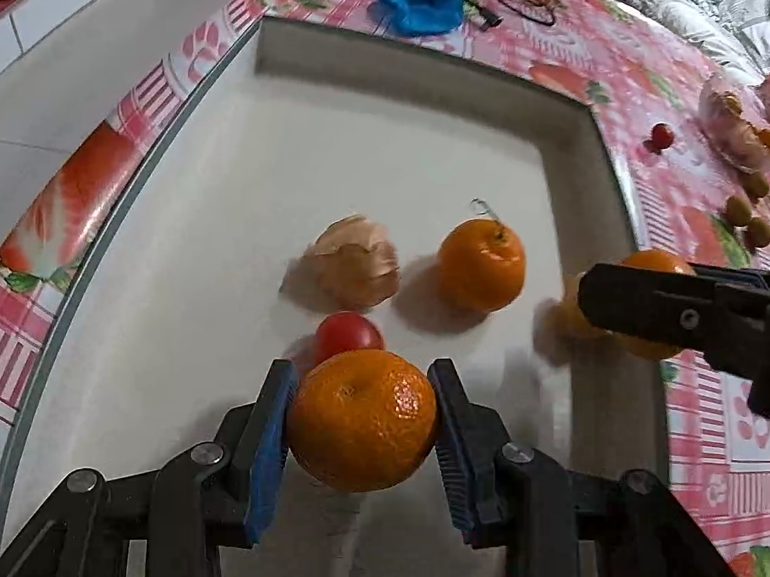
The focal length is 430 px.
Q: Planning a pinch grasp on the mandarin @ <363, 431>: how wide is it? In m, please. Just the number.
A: 0.036
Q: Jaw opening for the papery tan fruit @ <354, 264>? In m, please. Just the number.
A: 0.032
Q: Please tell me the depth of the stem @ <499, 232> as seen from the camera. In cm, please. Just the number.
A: 15.0
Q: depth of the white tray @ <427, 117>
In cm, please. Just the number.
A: 23.4
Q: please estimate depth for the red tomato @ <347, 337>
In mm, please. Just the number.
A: 132
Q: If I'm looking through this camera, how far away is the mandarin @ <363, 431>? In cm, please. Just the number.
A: 8.9
